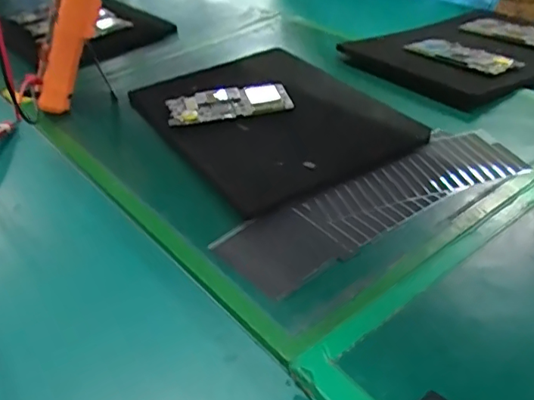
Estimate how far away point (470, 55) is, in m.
0.70
